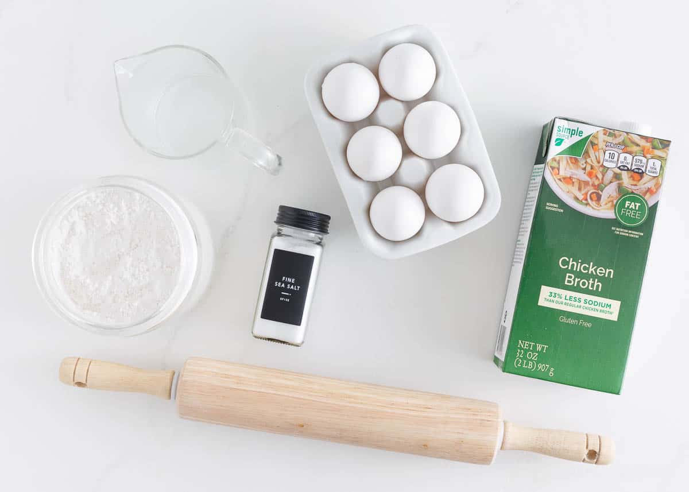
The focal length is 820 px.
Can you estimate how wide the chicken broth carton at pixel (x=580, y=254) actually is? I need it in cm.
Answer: 9.7
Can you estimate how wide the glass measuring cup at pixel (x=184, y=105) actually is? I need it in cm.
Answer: 9.0
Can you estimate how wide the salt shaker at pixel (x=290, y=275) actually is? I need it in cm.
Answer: 4.1
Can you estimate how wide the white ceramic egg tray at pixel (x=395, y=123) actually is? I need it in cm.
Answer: 11.1
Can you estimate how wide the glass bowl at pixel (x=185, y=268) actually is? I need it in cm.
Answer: 13.7
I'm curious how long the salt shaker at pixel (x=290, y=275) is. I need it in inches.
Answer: 4.1
